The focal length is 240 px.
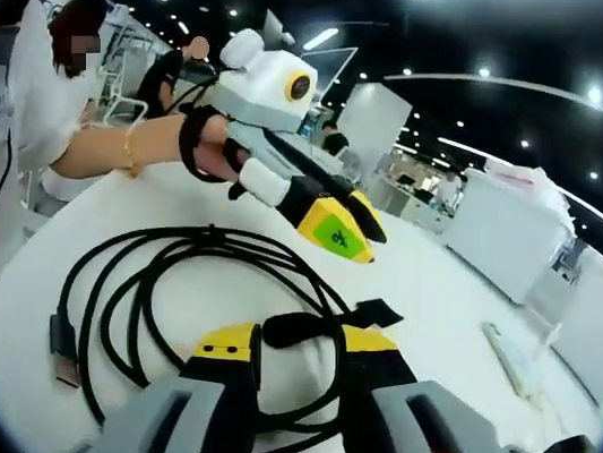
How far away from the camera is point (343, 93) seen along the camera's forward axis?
16.179 feet

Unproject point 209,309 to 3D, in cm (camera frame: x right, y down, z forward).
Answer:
(-5.9, 5.4, 14.0)

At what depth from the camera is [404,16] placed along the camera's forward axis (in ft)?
1.40

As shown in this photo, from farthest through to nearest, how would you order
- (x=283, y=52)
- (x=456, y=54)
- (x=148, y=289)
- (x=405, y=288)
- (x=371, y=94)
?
1. (x=371, y=94)
2. (x=456, y=54)
3. (x=405, y=288)
4. (x=283, y=52)
5. (x=148, y=289)

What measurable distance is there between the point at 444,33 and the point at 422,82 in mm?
1677

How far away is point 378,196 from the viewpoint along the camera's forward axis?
153.19 inches

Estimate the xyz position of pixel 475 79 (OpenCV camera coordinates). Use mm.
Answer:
(2450, -2009, 2203)

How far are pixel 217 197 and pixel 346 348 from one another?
24.8 centimetres

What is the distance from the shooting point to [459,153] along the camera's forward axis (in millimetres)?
4512

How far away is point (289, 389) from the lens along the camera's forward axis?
104 mm

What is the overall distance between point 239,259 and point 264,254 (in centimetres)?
2.7

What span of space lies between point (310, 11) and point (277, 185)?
37.22 inches

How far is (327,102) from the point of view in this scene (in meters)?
5.07

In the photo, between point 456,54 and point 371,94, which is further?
point 371,94

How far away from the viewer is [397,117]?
4.56m

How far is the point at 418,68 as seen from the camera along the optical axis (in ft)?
10.24

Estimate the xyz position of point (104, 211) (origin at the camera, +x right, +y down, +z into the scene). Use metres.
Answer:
(-0.170, -0.010, 0.155)

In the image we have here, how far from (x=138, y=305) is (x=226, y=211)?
0.17m

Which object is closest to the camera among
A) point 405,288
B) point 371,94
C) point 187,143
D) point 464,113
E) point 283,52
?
point 283,52

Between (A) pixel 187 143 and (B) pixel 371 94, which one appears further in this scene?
(B) pixel 371 94

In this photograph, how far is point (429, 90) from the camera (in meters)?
3.61

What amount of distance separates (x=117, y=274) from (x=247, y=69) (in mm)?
179

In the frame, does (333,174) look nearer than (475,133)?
Yes
